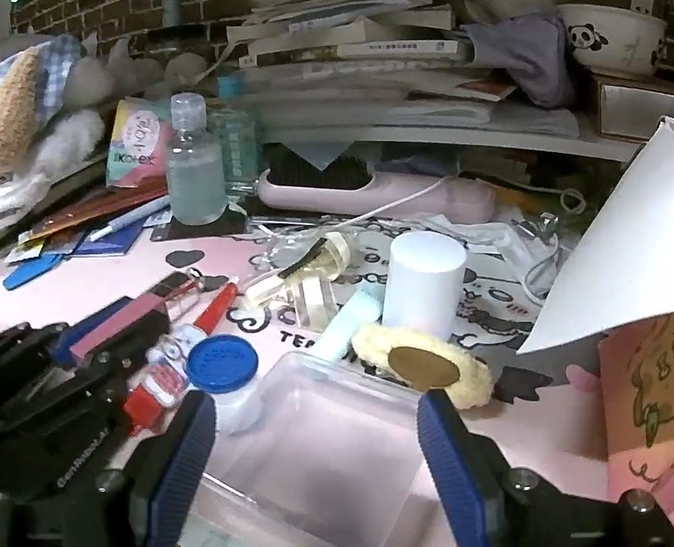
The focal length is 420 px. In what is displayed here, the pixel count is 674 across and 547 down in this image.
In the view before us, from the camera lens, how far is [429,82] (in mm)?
335

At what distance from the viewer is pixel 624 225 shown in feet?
0.38

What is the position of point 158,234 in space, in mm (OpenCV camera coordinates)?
(-144, -32, 321)

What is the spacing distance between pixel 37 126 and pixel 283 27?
0.27m

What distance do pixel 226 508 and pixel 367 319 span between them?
0.13m

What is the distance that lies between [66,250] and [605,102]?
457 mm

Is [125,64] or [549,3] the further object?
[125,64]

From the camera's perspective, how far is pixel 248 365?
0.16m

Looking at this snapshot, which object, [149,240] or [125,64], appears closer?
[149,240]

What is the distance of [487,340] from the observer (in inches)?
8.97

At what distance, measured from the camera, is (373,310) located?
0.779ft

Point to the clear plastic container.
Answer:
[319, 461]

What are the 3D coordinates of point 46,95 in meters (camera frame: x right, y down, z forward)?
(-0.259, -0.164, 0.289)

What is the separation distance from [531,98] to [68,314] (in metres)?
0.43

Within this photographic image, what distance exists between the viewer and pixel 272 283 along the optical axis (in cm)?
25.4

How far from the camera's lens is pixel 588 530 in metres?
0.06

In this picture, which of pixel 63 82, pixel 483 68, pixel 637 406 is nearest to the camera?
pixel 637 406

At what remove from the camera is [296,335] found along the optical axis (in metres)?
0.23
